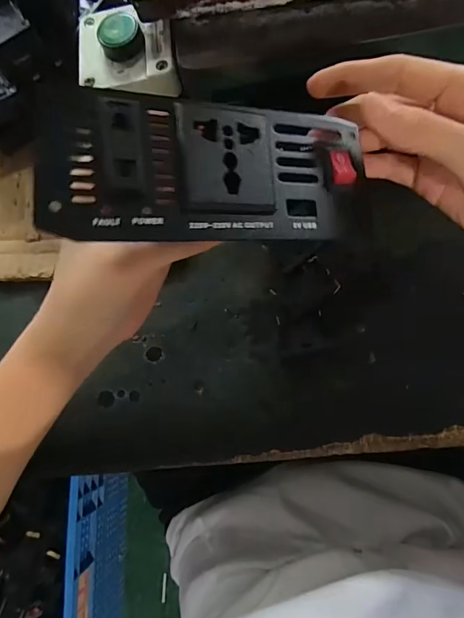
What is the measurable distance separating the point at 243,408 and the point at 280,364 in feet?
0.12

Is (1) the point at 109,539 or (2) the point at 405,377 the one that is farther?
(1) the point at 109,539

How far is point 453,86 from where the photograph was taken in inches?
7.10

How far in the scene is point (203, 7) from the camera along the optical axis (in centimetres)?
25.2

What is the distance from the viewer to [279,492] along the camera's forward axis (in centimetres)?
34.9

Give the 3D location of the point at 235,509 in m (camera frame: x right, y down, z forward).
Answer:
(0.003, 0.180, 0.359)

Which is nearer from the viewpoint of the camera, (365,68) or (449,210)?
(365,68)

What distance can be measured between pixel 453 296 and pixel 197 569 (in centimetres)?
32.0

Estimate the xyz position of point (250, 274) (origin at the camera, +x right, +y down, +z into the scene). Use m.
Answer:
(0.013, -0.025, 0.284)

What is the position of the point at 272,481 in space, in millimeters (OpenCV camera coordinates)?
(36, 155, 361)

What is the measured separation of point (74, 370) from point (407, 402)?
20.2 cm

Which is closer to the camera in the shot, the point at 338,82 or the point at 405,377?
the point at 338,82

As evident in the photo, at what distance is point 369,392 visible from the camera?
0.842 ft

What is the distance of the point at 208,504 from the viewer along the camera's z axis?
0.39m

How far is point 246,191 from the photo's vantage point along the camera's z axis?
0.17 m

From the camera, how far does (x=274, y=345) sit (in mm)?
268

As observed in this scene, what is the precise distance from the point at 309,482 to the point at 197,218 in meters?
0.28

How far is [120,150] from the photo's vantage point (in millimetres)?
147

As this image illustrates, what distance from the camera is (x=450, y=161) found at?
0.559ft

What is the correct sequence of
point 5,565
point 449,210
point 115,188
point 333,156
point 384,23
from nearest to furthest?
point 115,188 → point 333,156 → point 449,210 → point 384,23 → point 5,565

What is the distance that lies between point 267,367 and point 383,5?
23.7 centimetres

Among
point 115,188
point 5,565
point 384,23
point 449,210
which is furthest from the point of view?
point 5,565

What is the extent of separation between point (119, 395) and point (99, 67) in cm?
22.4
